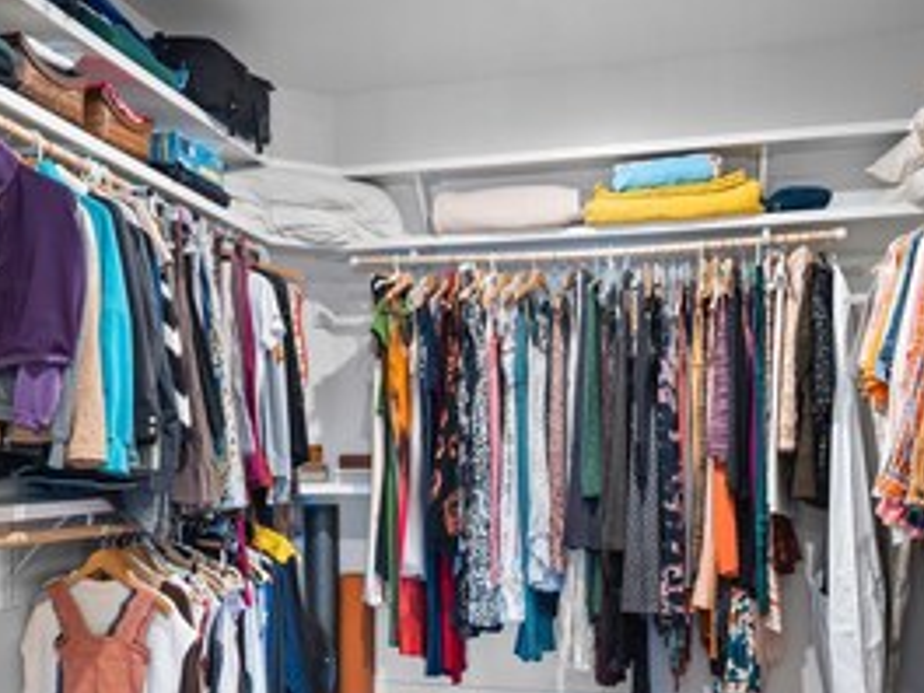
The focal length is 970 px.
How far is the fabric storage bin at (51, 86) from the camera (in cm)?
236.9
